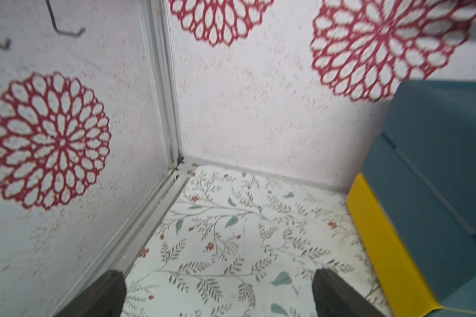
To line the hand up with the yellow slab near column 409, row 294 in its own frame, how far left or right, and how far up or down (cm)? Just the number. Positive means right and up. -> (21, -15)
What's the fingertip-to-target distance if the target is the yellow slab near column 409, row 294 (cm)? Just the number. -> 27
